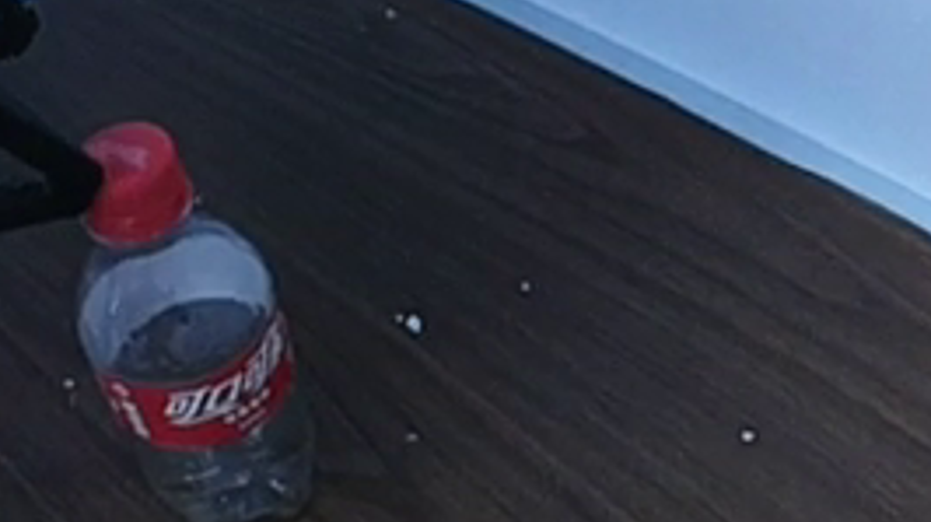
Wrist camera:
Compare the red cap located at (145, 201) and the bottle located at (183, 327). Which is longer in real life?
the bottle
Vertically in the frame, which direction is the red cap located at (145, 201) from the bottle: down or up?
up
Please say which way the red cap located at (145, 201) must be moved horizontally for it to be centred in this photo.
right
